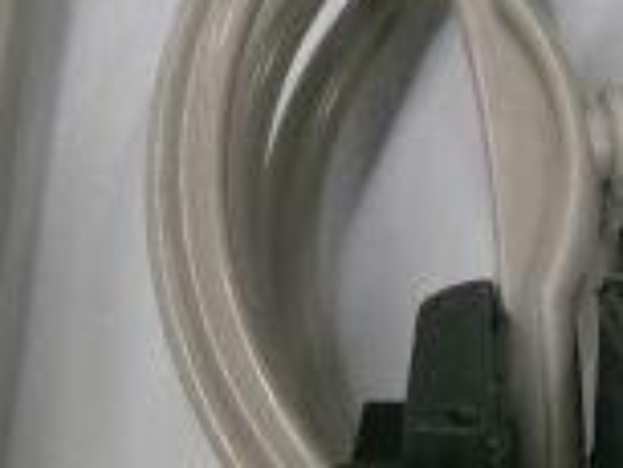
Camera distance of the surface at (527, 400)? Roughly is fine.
9 cm
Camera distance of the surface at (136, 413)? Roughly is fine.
14 cm
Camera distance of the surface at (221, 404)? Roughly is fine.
10 cm
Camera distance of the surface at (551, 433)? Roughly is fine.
9 cm
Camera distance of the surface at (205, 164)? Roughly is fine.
10 cm
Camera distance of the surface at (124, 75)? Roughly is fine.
17 cm
